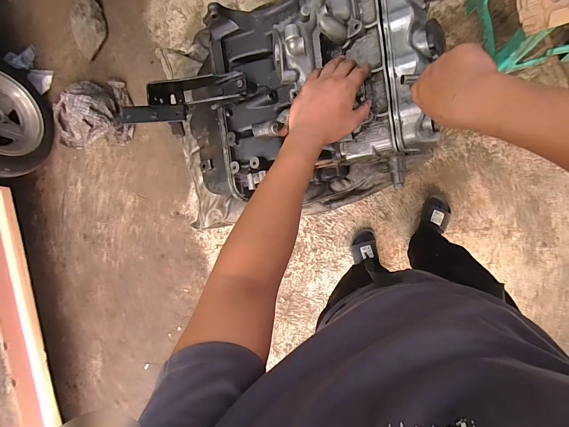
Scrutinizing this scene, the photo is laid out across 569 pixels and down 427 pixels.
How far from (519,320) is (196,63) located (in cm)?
80.8

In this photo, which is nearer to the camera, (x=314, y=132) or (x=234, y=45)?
(x=314, y=132)

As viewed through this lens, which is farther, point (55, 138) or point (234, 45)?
point (55, 138)

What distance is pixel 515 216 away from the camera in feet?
3.871

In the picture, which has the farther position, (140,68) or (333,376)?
(140,68)

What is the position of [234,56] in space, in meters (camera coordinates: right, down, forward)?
(-0.100, -0.314, 0.618)

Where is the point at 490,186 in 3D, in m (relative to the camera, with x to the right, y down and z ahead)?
(0.811, -0.105, 1.199)

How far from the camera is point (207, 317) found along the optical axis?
291 millimetres

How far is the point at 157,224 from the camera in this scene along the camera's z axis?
1389 millimetres

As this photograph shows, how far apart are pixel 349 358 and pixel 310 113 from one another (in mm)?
302

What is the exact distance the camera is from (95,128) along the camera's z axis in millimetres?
1379

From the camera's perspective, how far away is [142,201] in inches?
55.44

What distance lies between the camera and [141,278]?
4.625ft

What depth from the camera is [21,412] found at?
3.969ft

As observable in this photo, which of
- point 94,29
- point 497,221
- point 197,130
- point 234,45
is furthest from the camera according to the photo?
point 94,29

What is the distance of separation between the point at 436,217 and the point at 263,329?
1063 mm

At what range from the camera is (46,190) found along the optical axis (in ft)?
4.851

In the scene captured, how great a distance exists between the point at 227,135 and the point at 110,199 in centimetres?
108.7

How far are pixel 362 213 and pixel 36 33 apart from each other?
1714 millimetres

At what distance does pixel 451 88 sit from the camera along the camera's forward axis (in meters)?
0.317

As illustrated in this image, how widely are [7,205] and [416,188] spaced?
1.639 m

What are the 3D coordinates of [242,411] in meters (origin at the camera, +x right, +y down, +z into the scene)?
(-0.031, 0.145, 0.220)

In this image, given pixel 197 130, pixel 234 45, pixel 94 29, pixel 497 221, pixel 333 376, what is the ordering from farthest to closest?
pixel 94 29, pixel 497 221, pixel 197 130, pixel 234 45, pixel 333 376
